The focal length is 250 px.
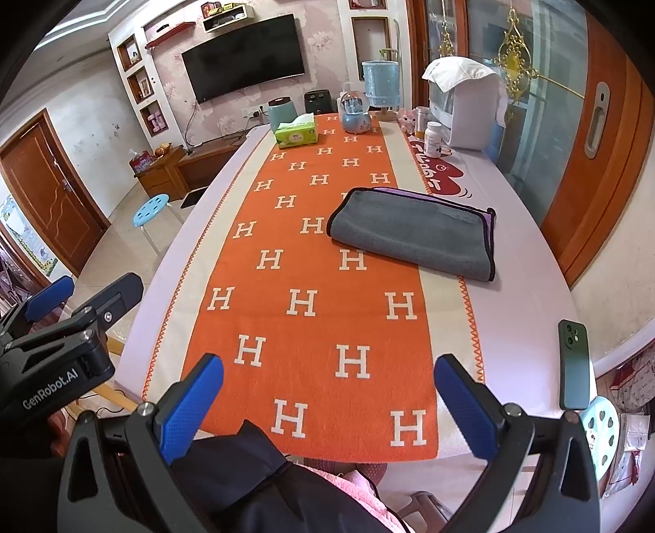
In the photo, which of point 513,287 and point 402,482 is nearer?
point 513,287

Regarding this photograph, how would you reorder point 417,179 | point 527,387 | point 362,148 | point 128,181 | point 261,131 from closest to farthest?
1. point 527,387
2. point 417,179
3. point 362,148
4. point 261,131
5. point 128,181

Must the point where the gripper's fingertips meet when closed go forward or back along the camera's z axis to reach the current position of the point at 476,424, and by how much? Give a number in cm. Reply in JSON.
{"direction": "back", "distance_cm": 6.0}

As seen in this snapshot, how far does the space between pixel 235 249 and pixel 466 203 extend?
50.9 cm

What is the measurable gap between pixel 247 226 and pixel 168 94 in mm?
2625

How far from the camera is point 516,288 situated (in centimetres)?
34.2

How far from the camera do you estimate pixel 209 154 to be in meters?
1.972

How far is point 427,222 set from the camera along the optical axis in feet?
1.446

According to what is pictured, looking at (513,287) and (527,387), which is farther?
(513,287)

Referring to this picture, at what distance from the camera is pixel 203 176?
85.61 inches

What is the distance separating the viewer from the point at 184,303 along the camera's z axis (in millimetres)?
419

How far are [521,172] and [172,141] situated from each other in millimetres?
3041

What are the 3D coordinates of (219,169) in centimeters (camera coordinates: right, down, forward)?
(-107.1, -109.7, 211.8)

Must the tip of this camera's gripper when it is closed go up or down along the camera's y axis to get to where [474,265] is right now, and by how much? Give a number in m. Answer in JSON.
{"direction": "up", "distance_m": 0.062}

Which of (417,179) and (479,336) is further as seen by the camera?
(417,179)

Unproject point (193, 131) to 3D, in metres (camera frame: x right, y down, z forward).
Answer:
(-1.475, -1.639, 2.085)

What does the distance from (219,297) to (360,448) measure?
1.088ft

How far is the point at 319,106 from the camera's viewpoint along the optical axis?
168.9 cm

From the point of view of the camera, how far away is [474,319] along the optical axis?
1.070ft

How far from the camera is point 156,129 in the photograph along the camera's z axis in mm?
1926

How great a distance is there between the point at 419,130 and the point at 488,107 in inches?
10.02

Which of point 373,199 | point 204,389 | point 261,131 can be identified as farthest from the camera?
point 261,131

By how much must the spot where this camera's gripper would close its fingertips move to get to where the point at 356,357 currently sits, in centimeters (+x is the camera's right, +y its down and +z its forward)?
(3.7, 6.4, 19.4)

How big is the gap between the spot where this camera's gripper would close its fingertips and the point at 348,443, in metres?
0.205

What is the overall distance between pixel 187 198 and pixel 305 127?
2.071 m

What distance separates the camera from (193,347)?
36.2cm

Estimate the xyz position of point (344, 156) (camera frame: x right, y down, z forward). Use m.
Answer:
(0.045, -0.362, 0.658)
